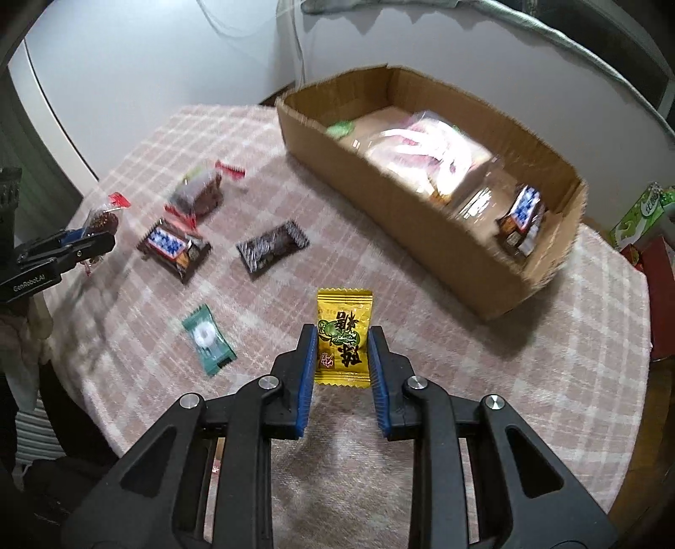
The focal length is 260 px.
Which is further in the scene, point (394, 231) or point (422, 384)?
point (394, 231)

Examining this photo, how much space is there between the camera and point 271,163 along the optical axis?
0.25m

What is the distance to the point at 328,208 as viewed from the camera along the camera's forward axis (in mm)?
215

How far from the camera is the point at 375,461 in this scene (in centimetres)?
12.1

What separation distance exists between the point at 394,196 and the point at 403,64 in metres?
0.58

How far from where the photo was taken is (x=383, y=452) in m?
0.12

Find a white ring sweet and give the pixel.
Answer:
[209,340]

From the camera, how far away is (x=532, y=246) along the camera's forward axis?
0.538 ft

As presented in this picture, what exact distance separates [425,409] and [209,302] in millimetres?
168

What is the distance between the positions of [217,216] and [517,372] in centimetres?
27.8

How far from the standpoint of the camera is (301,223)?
0.21 m

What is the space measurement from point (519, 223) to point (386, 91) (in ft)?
0.75

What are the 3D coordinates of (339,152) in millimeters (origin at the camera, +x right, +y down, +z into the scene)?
(1, -79, 168)

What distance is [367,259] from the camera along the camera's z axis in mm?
190

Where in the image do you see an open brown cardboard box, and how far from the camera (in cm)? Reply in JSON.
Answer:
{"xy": [422, 202], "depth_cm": 13.4}

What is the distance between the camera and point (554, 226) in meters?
0.17

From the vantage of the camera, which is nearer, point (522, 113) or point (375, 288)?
point (375, 288)

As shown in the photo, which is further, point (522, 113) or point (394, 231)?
point (522, 113)

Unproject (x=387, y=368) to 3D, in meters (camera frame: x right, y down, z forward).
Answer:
(0.017, 0.036, 0.086)

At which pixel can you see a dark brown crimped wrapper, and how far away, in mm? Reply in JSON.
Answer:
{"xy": [270, 247], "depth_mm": 187}
